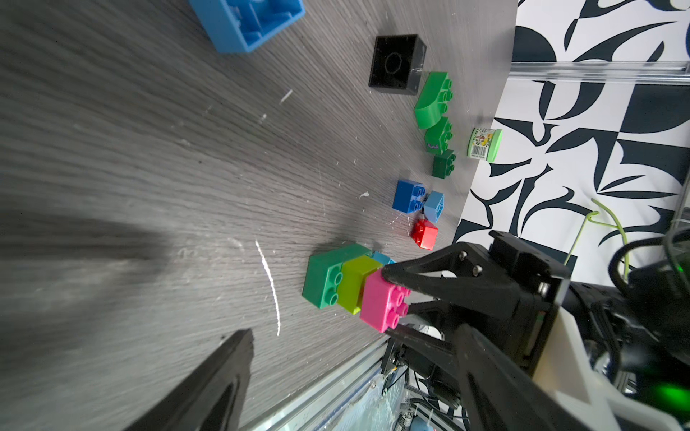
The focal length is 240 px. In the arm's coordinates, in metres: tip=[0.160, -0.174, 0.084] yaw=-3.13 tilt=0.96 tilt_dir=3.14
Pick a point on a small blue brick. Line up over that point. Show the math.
Small blue brick: pixel (409, 195)
Where the gripper would land: (244, 268)
Error right in the image ≈ 0.182 m
Error up in the image ≈ -0.023 m, after correcting for the viewing angle (in raw pixels, the point is above the landing spot)
Image right, in the arm's axes = (cos(yaw), sin(yaw)) = (cos(-3.13), sin(-3.13)) = (-1.000, -0.012)
Image up, in the arm's axes = (-sin(yaw), cos(yaw)) = (0.012, -1.000)
Move = error right × image right + error up × image up = 0.182 × (-1.000, -0.012) + (-0.023) × (0.012, -1.000) = (-0.182, 0.021) m
Goal = tip + move = (0.160, -0.174) + (-0.182, 0.021) = (-0.022, -0.153) m
Length of the move = √((-0.182)² + 0.021²) = 0.183 m
Lined up before moving (within 0.02 m)? 0.183 ≥ 0.02, so no
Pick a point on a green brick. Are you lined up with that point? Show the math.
Green brick: pixel (323, 276)
Where the gripper would land: (244, 268)
Error right in the image ≈ 0.043 m
Error up in the image ≈ -0.028 m
Image right, in the arm's axes = (cos(yaw), sin(yaw)) = (cos(-3.13), sin(-3.13)) = (-1.000, -0.012)
Image up, in the arm's axes = (-sin(yaw), cos(yaw)) = (0.012, -1.000)
Move = error right × image right + error up × image up = 0.043 × (-1.000, -0.012) + (-0.028) × (0.012, -1.000) = (-0.043, 0.027) m
Goal = tip + move = (0.160, -0.174) + (-0.043, 0.027) = (0.117, -0.147) m
Length of the move = √((-0.043)² + 0.027²) = 0.051 m
Lined up (within 0.02 m)? 0.051 ≥ 0.02, so no
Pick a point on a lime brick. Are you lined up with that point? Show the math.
Lime brick: pixel (356, 285)
Where the gripper would land: (244, 268)
Error right in the image ≈ 0.056 m
Error up in the image ≈ -0.036 m
Image right, in the arm's axes = (cos(yaw), sin(yaw)) = (cos(-3.13), sin(-3.13)) = (-1.000, -0.012)
Image up, in the arm's axes = (-sin(yaw), cos(yaw)) = (0.012, -1.000)
Move = error right × image right + error up × image up = 0.056 × (-1.000, -0.012) + (-0.036) × (0.012, -1.000) = (-0.056, 0.035) m
Goal = tip + move = (0.160, -0.174) + (-0.056, 0.035) = (0.104, -0.139) m
Length of the move = √((-0.056)² + 0.035²) = 0.066 m
Lined up (within 0.02 m)? 0.066 ≥ 0.02, so no
